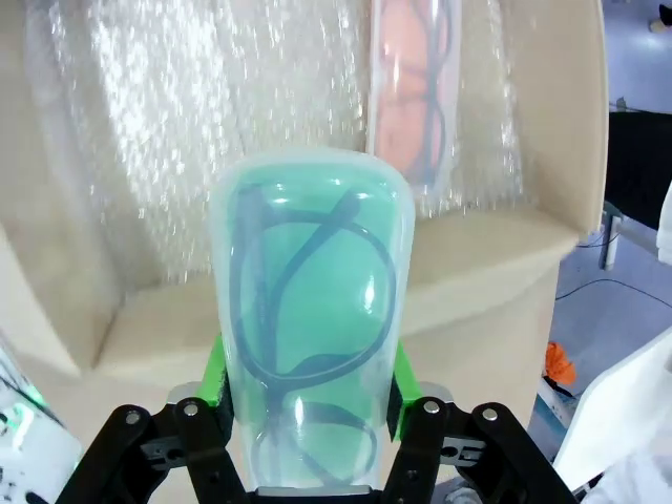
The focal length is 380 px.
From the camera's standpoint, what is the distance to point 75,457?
0.50 meters

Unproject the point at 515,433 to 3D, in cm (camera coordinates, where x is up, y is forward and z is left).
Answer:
(-4.8, 8.9, -4.9)

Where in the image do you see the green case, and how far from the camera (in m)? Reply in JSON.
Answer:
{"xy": [311, 316], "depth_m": 0.111}

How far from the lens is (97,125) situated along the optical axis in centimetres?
21.9

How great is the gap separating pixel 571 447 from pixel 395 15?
2.722 ft

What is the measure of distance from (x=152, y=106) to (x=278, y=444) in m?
0.23

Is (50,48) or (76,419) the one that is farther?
(76,419)

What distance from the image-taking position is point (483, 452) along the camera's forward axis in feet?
0.30

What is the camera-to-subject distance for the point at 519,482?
2.88 inches

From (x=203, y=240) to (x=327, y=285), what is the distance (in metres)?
0.19

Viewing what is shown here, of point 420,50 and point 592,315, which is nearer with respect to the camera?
point 420,50

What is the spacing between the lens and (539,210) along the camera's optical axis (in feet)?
0.91

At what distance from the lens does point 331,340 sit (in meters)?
0.11

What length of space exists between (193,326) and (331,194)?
0.539 feet

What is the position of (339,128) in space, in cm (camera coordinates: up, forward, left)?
(9.2, 25.7, -0.2)

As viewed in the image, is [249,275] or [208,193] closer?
[249,275]

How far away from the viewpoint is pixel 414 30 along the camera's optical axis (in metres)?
0.22

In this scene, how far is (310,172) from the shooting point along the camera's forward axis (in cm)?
10.2
